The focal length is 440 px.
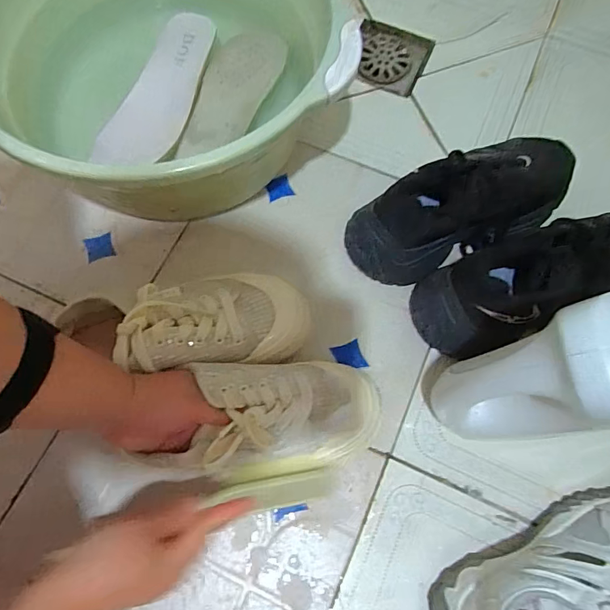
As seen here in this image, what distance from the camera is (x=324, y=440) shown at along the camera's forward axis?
38.8cm

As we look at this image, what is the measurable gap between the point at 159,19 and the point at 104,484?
524mm

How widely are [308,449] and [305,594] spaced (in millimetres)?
128

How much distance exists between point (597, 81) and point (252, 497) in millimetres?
653

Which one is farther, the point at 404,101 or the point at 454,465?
the point at 404,101

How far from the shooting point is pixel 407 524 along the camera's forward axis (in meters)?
0.407

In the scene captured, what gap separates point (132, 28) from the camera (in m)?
0.536

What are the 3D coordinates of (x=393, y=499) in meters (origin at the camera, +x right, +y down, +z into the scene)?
(0.083, 0.182, 0.414)

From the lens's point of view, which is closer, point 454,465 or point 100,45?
point 454,465

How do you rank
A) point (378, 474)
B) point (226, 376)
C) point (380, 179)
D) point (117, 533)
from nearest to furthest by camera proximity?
point (117, 533)
point (226, 376)
point (378, 474)
point (380, 179)

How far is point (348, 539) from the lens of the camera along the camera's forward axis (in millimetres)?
401

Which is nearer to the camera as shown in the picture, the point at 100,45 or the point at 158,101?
the point at 158,101

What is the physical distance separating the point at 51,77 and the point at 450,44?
52.3cm

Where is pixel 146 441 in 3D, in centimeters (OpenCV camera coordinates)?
(-13.2, 11.4, 36.6)

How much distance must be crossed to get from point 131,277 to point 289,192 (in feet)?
0.671

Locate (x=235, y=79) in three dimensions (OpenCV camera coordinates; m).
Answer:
(-0.078, -0.253, 0.498)

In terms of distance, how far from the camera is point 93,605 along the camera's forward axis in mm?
271

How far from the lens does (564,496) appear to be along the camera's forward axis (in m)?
0.416

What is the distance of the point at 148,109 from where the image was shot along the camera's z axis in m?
0.482

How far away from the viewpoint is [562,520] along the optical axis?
38.8 cm

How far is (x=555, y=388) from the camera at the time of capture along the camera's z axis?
0.844ft

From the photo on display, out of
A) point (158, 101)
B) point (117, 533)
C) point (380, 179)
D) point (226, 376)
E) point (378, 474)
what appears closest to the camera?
point (117, 533)

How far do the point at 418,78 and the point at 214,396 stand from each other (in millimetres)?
496
